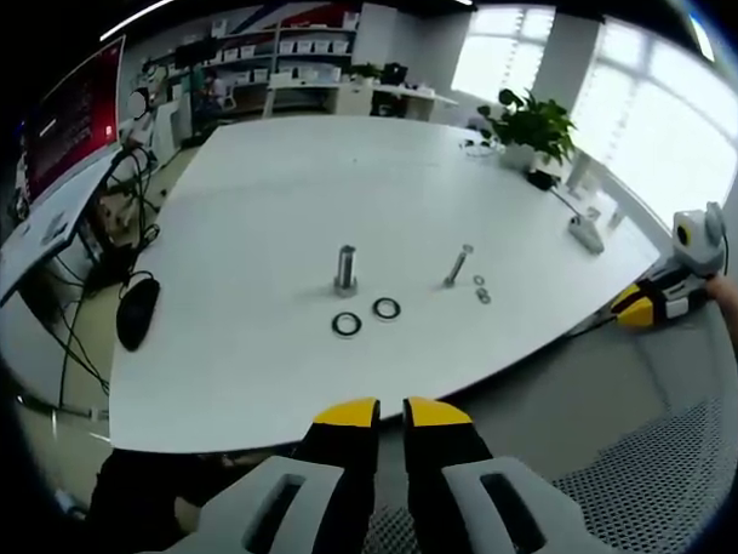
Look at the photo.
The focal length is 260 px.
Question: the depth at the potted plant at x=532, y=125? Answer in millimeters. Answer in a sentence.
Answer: The potted plant at x=532, y=125 sits 692 mm from the camera.

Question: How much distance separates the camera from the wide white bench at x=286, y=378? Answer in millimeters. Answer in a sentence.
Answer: From the look of it, the wide white bench at x=286, y=378 is 247 mm from the camera.

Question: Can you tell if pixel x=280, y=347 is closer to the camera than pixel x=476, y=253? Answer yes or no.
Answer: yes

